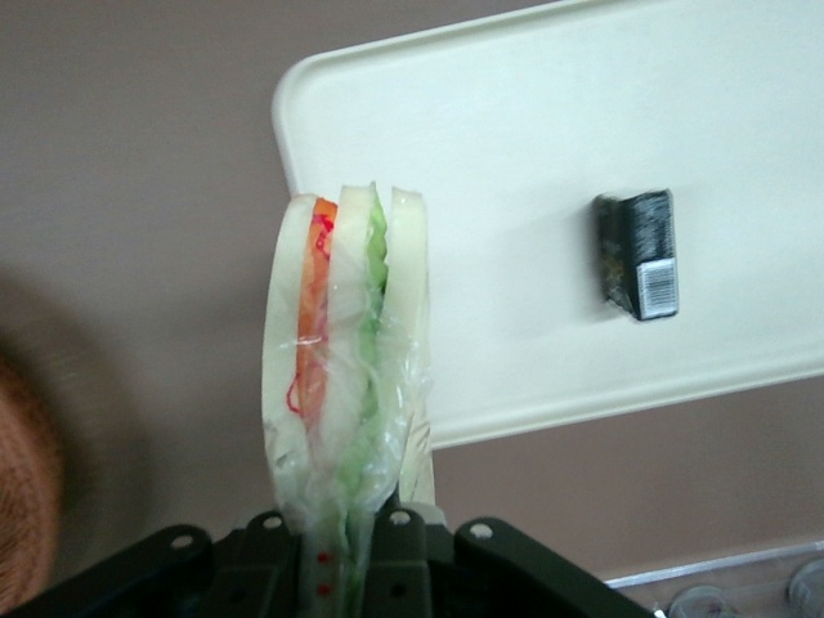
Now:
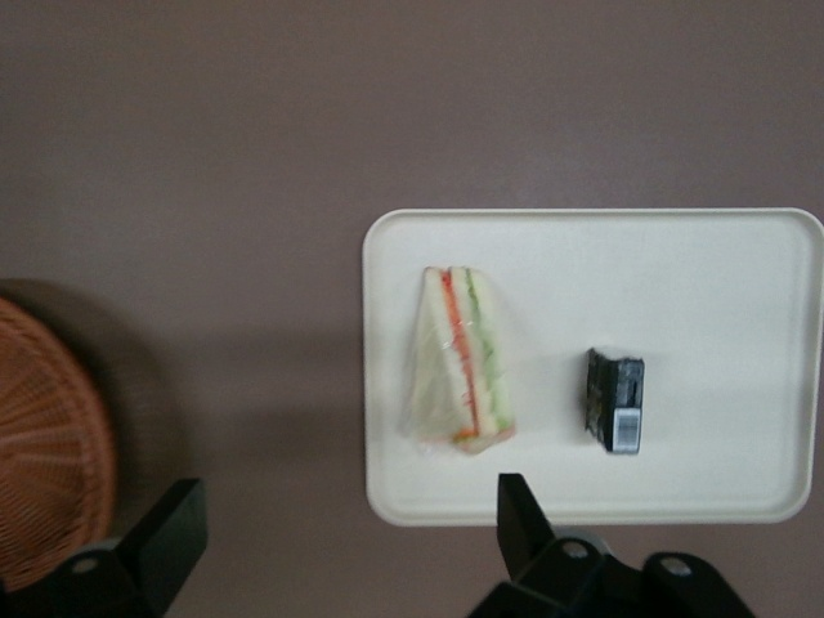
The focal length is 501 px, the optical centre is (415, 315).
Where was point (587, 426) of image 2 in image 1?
[607, 295]
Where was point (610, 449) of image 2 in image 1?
[640, 318]
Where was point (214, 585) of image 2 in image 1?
hidden
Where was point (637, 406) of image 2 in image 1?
[669, 253]
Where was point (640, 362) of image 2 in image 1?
[666, 194]
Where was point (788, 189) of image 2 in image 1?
out of view
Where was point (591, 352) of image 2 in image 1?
[599, 200]
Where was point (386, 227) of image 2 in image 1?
[303, 87]
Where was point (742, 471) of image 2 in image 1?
[808, 315]
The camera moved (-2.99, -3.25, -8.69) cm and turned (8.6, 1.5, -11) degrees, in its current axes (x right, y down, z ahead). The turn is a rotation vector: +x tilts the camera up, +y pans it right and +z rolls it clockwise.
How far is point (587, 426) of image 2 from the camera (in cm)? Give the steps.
In image 1: (607, 295)
Lens distortion: small
Corrected for the turn = (607, 295) rotated by (-8.6, -1.5, 11) degrees = (587, 406)
Shift in y = 406 − 426 = -20 px
Pixels from centre = 406 − 315 = 91 px
Depth = (focal length × move down − pixels from centre × move ahead) ÷ shift = (501 × (-3.25) − 91 × (-8.69)) ÷ (-20) = (-1628.25 − (-790.79)) ÷ (-20) = -837.46 ÷ (-20) = 41.9 cm
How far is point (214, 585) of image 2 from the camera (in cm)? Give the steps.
In image 1: hidden, so can't triangulate
Depth ≈ 44.2 cm
